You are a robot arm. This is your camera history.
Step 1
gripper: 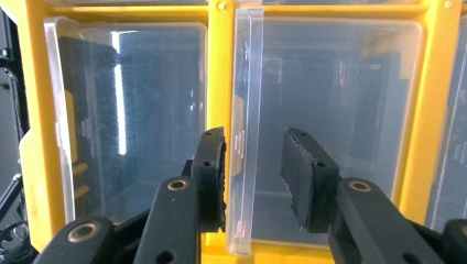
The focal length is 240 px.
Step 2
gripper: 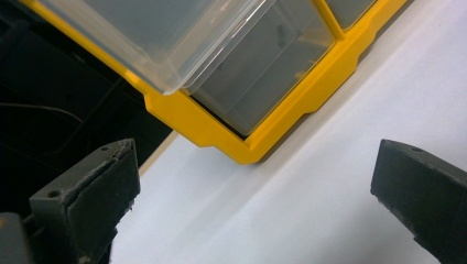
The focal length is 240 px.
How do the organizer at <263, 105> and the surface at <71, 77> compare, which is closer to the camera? organizer at <263, 105>
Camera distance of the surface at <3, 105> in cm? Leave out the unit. 92
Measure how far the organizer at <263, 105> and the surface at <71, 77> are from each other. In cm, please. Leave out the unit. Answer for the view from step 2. 107
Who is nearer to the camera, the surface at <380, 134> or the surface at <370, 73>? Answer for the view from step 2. surface at <380, 134>
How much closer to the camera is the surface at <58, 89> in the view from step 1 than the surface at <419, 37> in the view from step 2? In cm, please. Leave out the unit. 6
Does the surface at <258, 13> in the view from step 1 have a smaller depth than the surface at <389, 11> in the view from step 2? yes
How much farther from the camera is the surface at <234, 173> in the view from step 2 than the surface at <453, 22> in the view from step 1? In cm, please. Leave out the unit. 14
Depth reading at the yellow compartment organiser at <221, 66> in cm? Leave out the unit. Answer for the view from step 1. 12
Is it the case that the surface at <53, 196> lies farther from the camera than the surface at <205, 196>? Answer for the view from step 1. yes
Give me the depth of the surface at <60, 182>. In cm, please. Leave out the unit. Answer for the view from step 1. 13
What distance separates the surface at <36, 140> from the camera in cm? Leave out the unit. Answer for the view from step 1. 12
